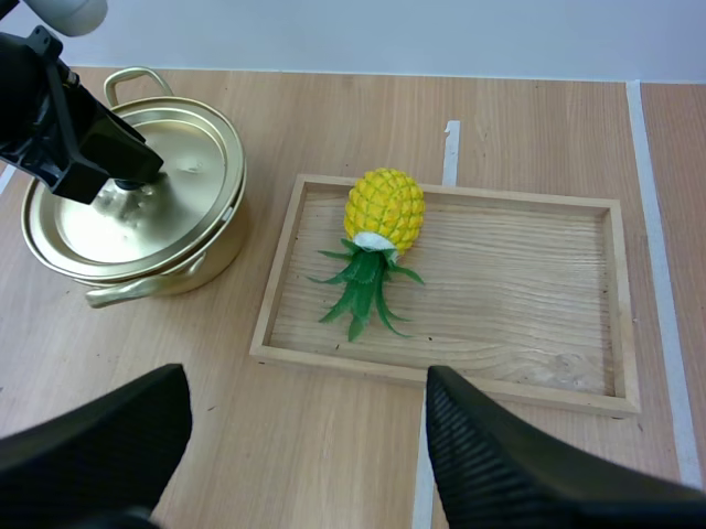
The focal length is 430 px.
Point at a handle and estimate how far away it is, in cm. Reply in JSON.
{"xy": [156, 285], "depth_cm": 27.6}
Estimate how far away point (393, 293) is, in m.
0.332
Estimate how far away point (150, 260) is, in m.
0.290
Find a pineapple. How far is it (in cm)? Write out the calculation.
Location: (383, 220)
Edges: (348, 332), (405, 173)
Apparent span = sqrt((405 - 348)**2 + (332 - 173)**2) = 169 px
True span ~ 12.5 cm
Distance from the camera = focal length * true span / apparent span = 430 * 12.5 / 169 = 31.8 cm
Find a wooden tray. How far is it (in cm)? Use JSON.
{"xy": [521, 308], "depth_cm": 31.8}
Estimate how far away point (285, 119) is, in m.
0.431
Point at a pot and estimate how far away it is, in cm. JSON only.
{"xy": [162, 237], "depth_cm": 30.0}
